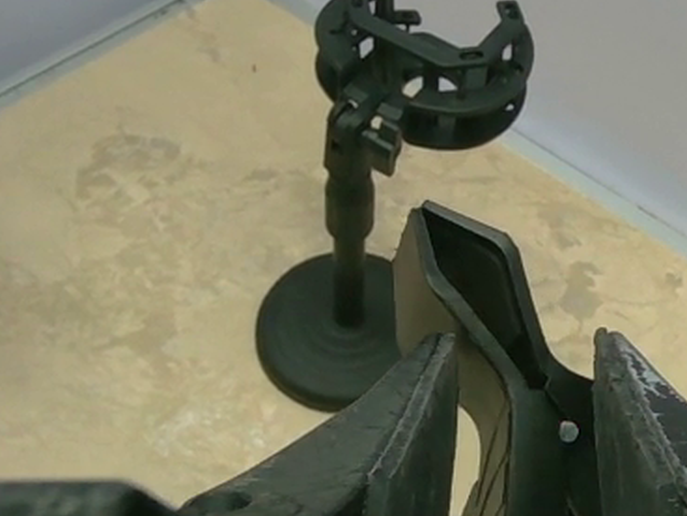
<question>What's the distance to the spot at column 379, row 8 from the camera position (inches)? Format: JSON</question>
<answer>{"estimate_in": 16.1}</answer>
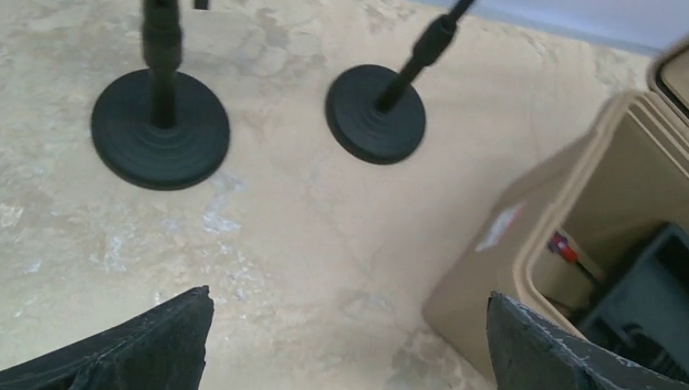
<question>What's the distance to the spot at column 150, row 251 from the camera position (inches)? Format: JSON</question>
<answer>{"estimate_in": 15.3}</answer>
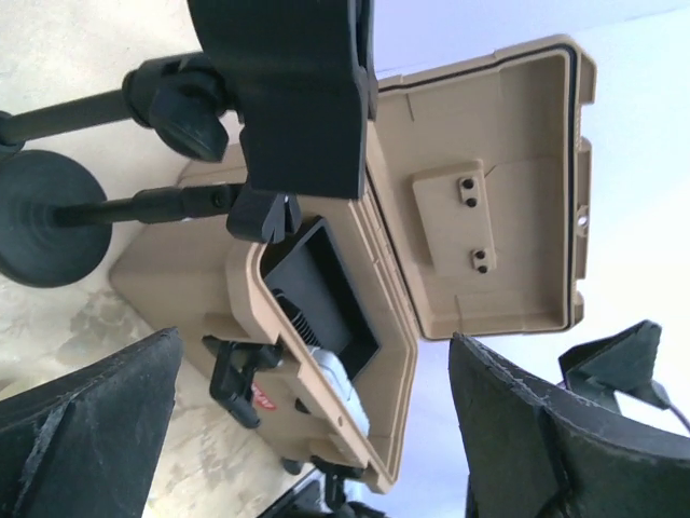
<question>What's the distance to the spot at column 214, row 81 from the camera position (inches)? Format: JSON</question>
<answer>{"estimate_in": 6.0}</answer>
